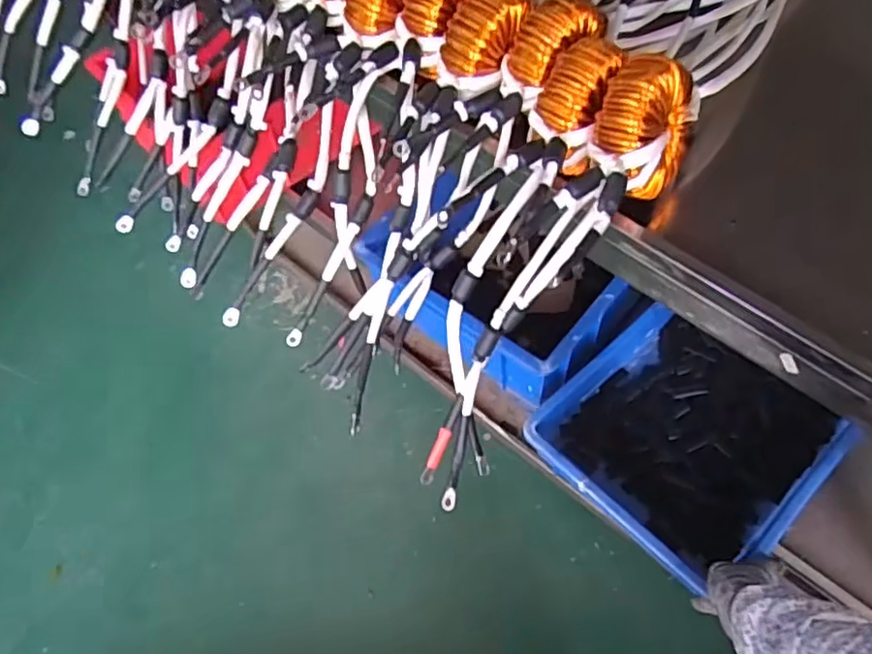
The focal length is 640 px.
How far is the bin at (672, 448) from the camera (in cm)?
78.9
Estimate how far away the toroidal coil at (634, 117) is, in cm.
46.5
